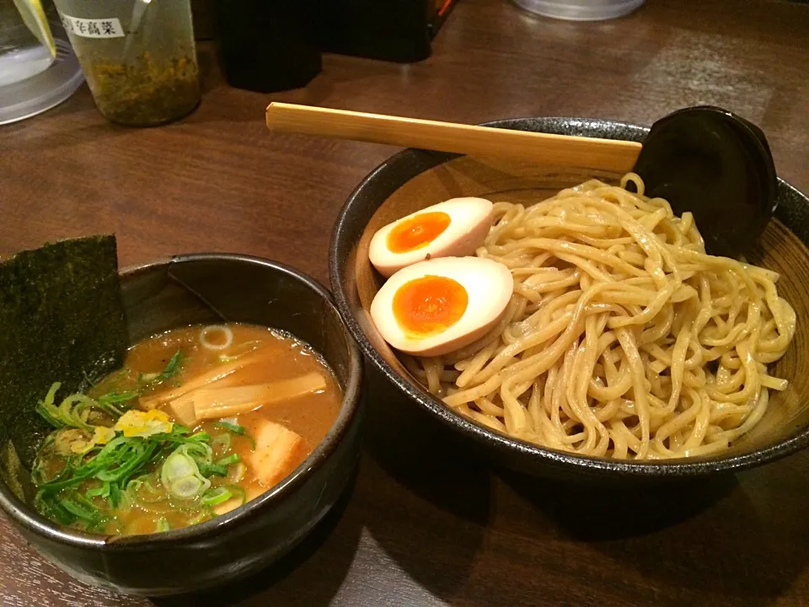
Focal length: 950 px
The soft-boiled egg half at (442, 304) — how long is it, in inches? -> About 2.1 inches.
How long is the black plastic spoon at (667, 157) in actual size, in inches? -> About 8.1 inches.
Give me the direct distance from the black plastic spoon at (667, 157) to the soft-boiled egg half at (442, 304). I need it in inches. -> About 4.9 inches.
